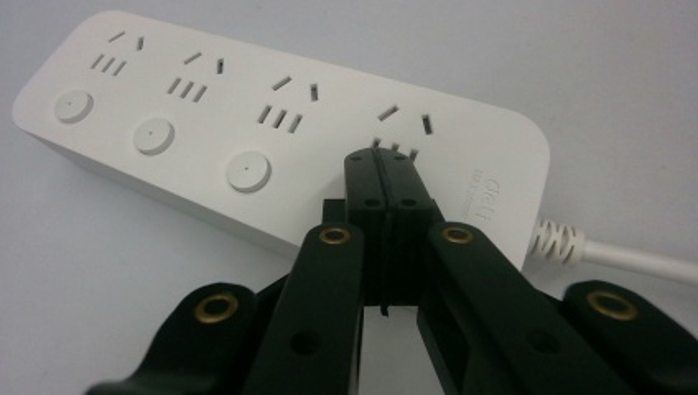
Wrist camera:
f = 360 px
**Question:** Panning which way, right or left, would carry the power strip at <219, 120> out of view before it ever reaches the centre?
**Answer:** right

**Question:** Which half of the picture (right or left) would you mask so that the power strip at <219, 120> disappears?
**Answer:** left

